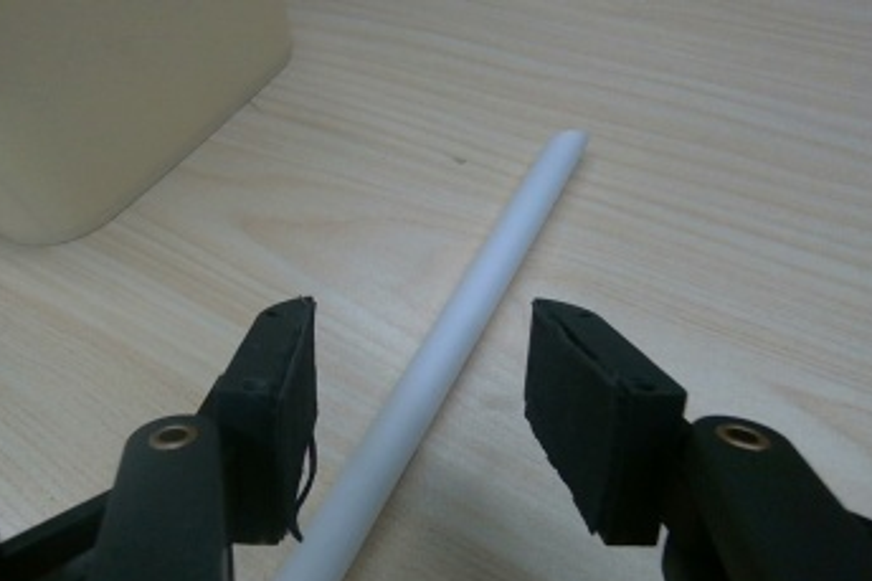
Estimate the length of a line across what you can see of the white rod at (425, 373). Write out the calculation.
Physical size ~ 1.1 cm
Edges: (410, 364), (449, 388)
Size in pixels = sqrt((449 - 410)**2 + (388 - 364)**2) = 46 px
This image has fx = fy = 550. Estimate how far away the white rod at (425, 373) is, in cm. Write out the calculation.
Depth = focal length * physical size / size in pixels = 550 * 1.1 / 46 = 13.2 cm
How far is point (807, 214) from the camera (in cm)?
16.6
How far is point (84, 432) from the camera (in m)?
0.141
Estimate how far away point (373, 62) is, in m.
0.224
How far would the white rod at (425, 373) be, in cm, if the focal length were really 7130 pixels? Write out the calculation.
Depth = focal length * physical size / size in pixels = 7130 * 1.1 / 46 = 170.5 cm
